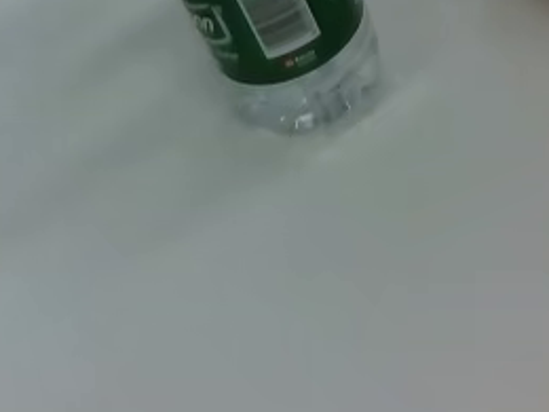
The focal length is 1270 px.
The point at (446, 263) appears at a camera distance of 40.7 cm.
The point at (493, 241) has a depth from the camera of 40.7 cm.
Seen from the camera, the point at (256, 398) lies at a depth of 39.2 cm.
